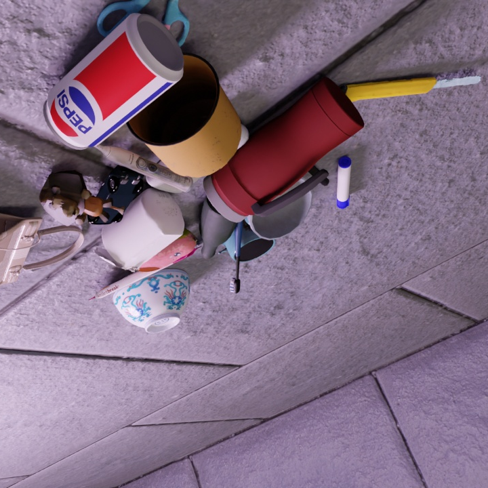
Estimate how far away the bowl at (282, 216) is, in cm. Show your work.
Edges: (246, 222), (312, 195)
Real size across the line of sight ~ 10.5 cm
Apparent size = sqrt((312 - 246)**2 + (222 - 195)**2) = 71 px
Focal length ~ 620 px
Distance from the camera = focal length * real size / apparent size = 620 * 10.5 / 71 = 91.7 cm
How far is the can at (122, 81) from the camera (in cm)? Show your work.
Edges: (59, 139), (169, 32)
Real size across the line of sight ~ 14.3 cm
Apparent size = sqrt((169 - 59)**2 + (139 - 32)**2) = 153 px
Distance from the camera = focal length * real size / apparent size = 620 * 14.3 / 153 = 57.9 cm
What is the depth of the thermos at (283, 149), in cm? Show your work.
Edges: (214, 208), (347, 96)
Real size across the line of sight ~ 21.6 cm
Apparent size = sqrt((347 - 214)**2 + (208 - 96)**2) = 174 px
Distance from the camera = focal length * real size / apparent size = 620 * 21.6 / 174 = 77.0 cm
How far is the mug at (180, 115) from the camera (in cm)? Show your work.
Edges: (213, 68), (147, 147)
Real size across the line of sight ~ 10.8 cm
Apparent size = sqrt((213 - 147)**2 + (147 - 68)**2) = 103 px
Distance from the camera = focal length * real size / apparent size = 620 * 10.8 / 103 = 65.0 cm
